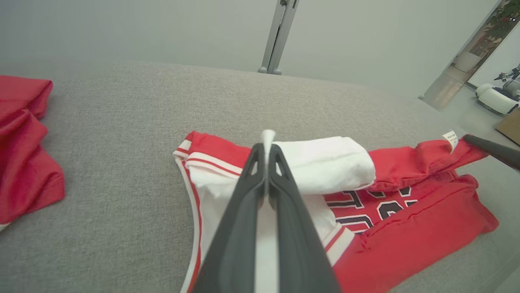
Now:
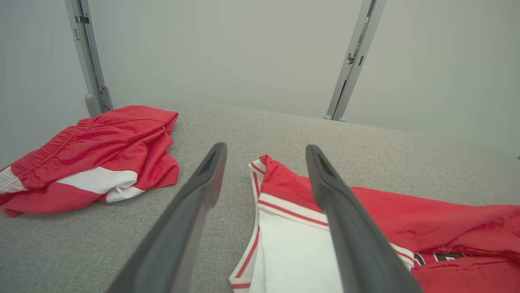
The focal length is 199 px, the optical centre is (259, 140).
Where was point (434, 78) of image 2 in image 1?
[360, 25]
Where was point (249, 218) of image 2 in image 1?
[185, 224]
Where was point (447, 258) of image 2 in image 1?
[388, 213]
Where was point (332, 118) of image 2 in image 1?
[267, 70]
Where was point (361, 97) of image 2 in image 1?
[295, 46]
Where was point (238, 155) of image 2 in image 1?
[158, 135]
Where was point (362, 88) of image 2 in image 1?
[296, 35]
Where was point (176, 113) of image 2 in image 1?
[48, 81]
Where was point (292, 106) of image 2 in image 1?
[223, 58]
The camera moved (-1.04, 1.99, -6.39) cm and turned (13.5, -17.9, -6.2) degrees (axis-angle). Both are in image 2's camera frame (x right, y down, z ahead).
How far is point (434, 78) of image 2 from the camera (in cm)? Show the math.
Same point in image 1: (360, 25)
Lens distortion: too large to triangulate
Estimated depth ~ 79.0 cm
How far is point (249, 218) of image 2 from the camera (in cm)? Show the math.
Same point in image 1: (185, 224)
Lens distortion: small
Corrected for the turn = (185, 224) rotated by (-13.5, 17.9, 6.2) degrees = (234, 271)
Disparity in y = 271 - 218 = 53 px
Pixels from centre = 271 - 140 = 131 px
Depth = (focal length * move down - pixels from centre * move ahead) / disparity = (199 * 1.99 - 131 * (-6.39)) / 53 = (396.01 - (-837.09)) / 53 = 1233.1 / 53 = 23.3 cm
